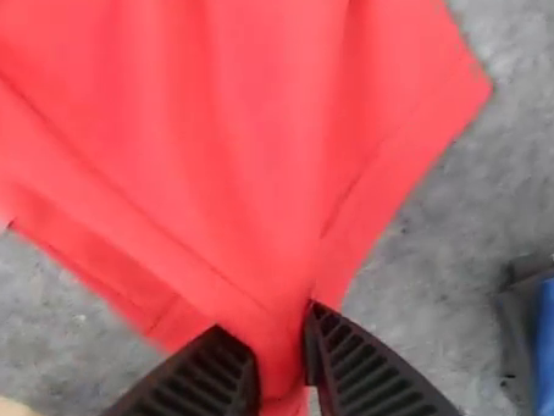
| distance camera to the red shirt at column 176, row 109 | 0.17 m |
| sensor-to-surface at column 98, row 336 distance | 0.21 m |
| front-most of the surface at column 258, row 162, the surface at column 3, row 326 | The surface at column 258, row 162 |
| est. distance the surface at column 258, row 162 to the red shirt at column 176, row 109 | 0.03 m |
